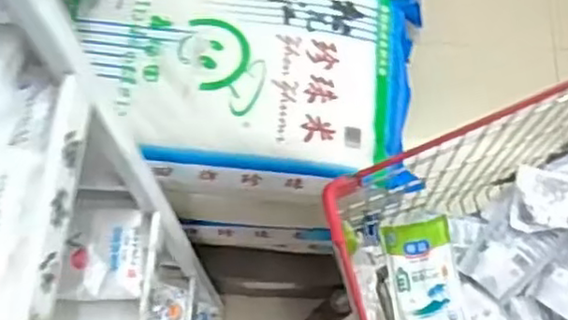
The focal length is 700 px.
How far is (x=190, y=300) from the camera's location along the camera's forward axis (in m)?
1.12

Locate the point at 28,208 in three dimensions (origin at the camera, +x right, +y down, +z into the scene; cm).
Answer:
(-18.8, 3.5, 51.8)

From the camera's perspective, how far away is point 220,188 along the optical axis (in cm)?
104.2

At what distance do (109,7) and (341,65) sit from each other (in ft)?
1.22

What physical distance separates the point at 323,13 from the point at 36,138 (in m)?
0.66

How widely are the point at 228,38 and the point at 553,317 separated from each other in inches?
25.29

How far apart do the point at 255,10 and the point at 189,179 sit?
298 mm

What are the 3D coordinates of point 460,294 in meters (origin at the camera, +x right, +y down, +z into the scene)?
(0.267, 0.202, 1.046)

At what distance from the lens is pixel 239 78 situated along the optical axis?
3.413 ft

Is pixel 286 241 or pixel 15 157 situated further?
pixel 286 241

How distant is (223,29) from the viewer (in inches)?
42.85

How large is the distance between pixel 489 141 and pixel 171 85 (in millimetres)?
464

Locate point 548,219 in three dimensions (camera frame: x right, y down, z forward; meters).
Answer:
(0.400, 0.090, 1.046)

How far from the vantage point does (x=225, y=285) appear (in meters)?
1.45

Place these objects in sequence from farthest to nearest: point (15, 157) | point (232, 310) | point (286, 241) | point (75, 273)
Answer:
point (232, 310) → point (286, 241) → point (75, 273) → point (15, 157)

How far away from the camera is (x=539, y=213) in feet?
3.45

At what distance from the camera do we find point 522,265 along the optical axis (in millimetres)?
1044

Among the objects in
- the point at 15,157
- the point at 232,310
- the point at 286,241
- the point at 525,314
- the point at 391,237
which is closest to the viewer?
the point at 15,157

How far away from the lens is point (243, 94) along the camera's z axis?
1.03 meters

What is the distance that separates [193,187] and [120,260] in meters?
0.23

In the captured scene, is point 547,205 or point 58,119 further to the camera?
point 547,205

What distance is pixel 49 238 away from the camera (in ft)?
1.72

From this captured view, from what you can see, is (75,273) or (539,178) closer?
(75,273)
